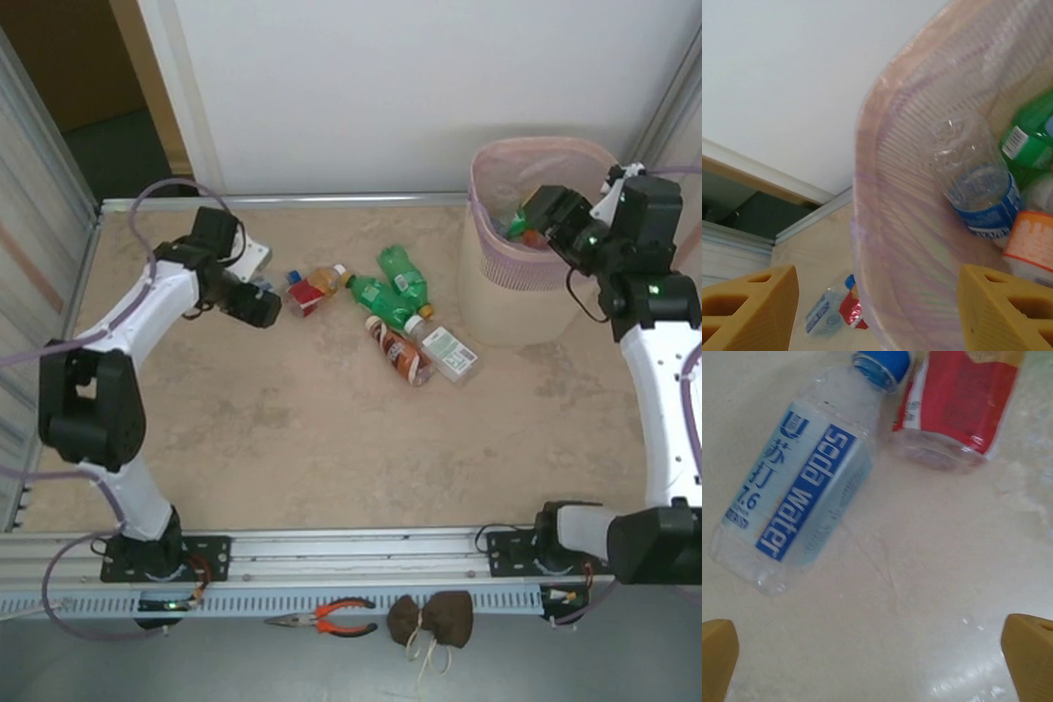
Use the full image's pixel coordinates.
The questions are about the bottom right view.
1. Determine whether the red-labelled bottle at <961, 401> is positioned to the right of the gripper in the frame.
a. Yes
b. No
a.
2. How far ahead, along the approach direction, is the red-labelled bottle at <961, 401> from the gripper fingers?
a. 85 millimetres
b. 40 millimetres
a.
